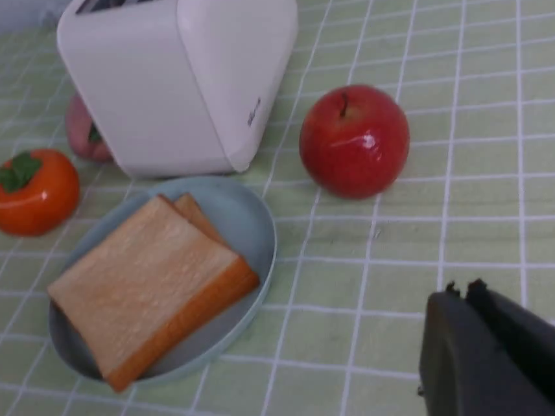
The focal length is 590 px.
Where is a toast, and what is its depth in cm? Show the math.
Location: (161, 277)
Edge pixels: (82, 337), (216, 233)
Size in pixels = sqrt((216 - 82)^2 + (337 - 233)^2) = 170 px
True size: about 11.9 cm
Depth = focal length * true size / size in pixels = 590 * 11.9 / 170 = 41.3 cm
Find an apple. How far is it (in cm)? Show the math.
Location: (354, 141)
Edge pixels: (315, 181), (394, 102)
Size in pixels = sqrt((394 - 315)^2 + (181 - 102)^2) = 112 px
True size: about 7.9 cm
Depth = focal length * true size / size in pixels = 590 * 7.9 / 112 = 41.6 cm
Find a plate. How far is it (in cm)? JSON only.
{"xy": [236, 210], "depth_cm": 48.6}
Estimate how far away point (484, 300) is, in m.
0.103
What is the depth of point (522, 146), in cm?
43.5
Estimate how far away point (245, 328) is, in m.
0.408
